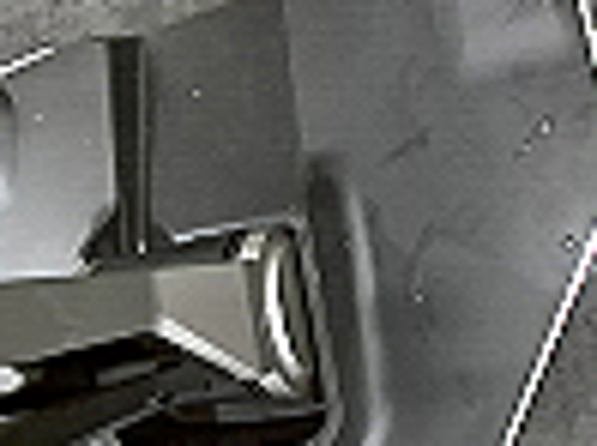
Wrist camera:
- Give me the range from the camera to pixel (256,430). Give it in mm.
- 431 mm
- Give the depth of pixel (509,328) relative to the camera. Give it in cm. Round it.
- 37 cm
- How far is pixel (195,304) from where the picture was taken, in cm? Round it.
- 31 cm
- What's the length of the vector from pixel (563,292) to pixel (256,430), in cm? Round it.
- 26 cm
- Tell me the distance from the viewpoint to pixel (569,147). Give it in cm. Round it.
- 37 cm
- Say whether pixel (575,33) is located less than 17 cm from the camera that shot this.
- no
